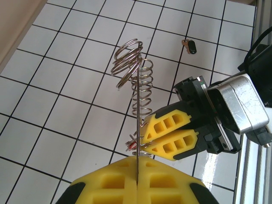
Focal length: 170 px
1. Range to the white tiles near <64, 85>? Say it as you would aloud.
Forty-eight centimetres.
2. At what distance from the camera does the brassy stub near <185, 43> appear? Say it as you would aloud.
Fifty-two centimetres.
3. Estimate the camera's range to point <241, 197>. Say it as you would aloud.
Thirty-eight centimetres.
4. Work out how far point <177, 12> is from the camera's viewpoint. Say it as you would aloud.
Fifty-six centimetres.
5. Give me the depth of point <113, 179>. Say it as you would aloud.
Seven centimetres.
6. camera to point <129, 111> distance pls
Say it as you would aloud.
Forty-six centimetres.
